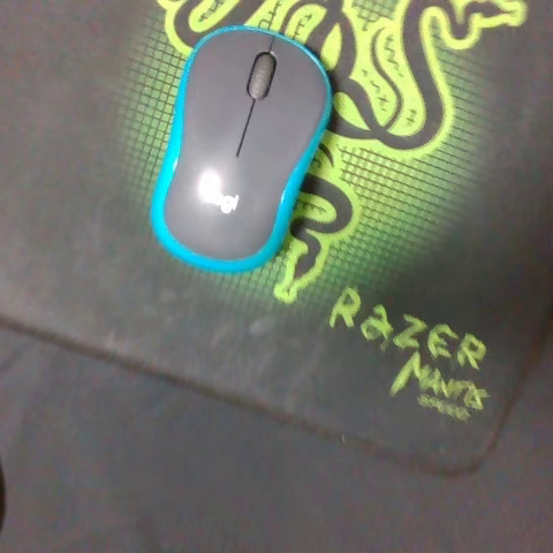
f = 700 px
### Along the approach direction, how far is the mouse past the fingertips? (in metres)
Around 0.134 metres

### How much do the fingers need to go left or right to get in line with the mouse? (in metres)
Left by 0.004 metres

